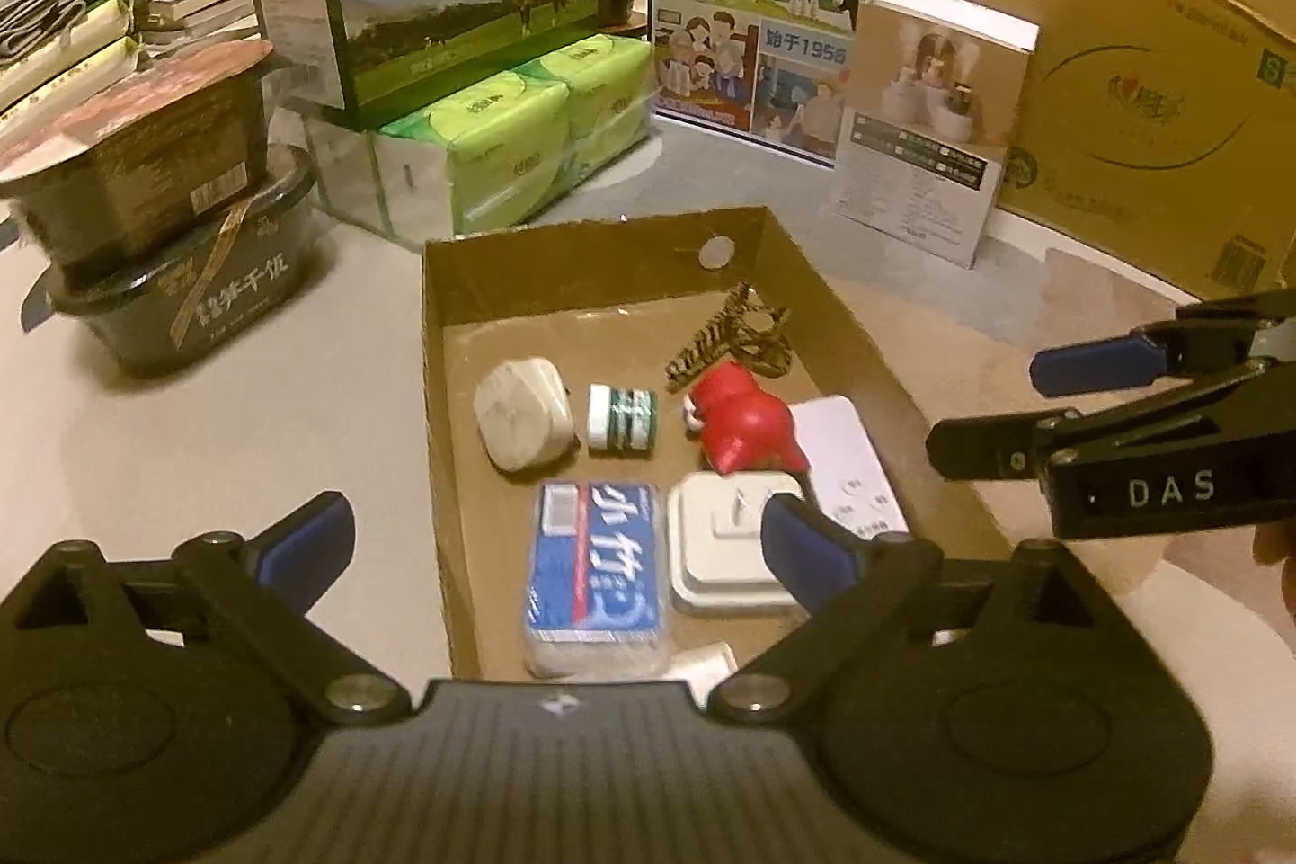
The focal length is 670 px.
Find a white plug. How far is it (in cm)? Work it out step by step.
Location: (524, 415)
Edges: (511, 360), (534, 469)
Size in the image = √((534 − 511)² + (469 − 360)²) = 111 px
True size ≈ 5.3 cm
Depth = focal length × true size ÷ size in the image = 670 × 5.3 ÷ 111 = 32.0 cm
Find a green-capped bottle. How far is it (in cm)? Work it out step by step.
Location: (623, 420)
Edges: (587, 419), (656, 423)
Size in the image = √((656 − 587)² + (423 − 419)²) = 69 px
True size ≈ 3.3 cm
Depth = focal length × true size ÷ size in the image = 670 × 3.3 ÷ 69 = 32.0 cm
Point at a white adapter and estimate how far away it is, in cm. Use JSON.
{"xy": [726, 559], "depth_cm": 25.7}
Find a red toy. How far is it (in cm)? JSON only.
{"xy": [744, 420], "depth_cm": 29.8}
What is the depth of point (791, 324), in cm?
38.5
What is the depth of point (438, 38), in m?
0.44
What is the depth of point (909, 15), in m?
0.38
